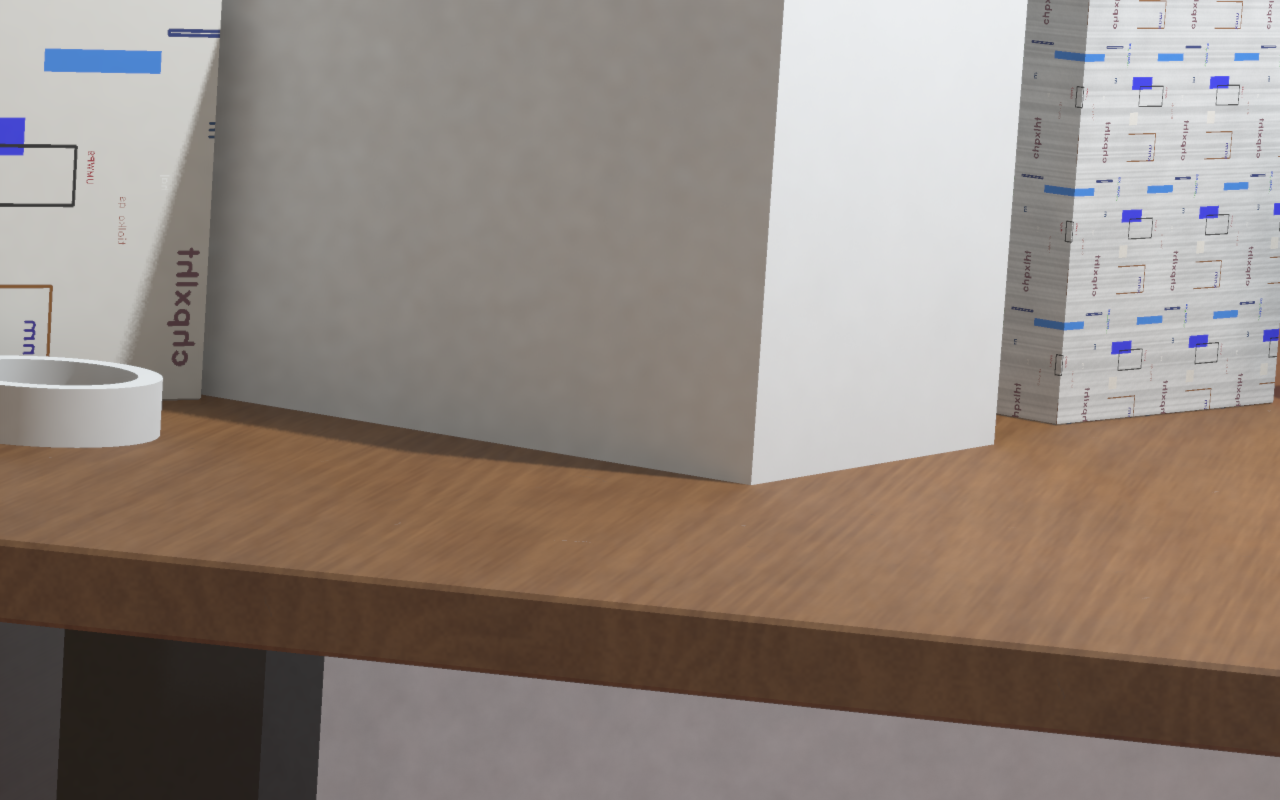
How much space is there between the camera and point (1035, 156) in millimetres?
2170

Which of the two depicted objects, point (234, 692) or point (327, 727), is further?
point (327, 727)

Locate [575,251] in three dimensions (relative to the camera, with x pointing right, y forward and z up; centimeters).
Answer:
(-2.7, 197.2, 6.2)

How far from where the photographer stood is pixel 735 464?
76.19 inches

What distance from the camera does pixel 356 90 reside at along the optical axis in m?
2.03

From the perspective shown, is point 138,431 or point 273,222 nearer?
point 138,431

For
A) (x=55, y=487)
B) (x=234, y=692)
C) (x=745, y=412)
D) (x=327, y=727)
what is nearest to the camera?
(x=55, y=487)

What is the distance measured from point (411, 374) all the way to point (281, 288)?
3.08 inches

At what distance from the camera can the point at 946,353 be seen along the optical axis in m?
2.05

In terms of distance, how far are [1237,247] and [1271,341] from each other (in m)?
0.06

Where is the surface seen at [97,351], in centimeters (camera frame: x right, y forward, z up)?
(-23.4, 204.1, 2.1)

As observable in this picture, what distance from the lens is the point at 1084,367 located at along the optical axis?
2.18 m

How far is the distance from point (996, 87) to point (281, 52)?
31.1 cm

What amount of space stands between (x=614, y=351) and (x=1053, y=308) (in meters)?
0.29

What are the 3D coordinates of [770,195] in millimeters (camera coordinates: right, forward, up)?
(53, 1916, 83)

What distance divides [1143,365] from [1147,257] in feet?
0.17

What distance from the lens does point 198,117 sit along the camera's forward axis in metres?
2.05

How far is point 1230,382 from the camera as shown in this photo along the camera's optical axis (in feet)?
7.45

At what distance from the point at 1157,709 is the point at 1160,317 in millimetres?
632

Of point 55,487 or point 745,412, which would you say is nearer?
point 55,487

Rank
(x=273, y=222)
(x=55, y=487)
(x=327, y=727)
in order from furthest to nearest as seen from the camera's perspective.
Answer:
(x=327, y=727)
(x=273, y=222)
(x=55, y=487)

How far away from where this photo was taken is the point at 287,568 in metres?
1.67

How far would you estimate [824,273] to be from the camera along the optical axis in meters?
1.96
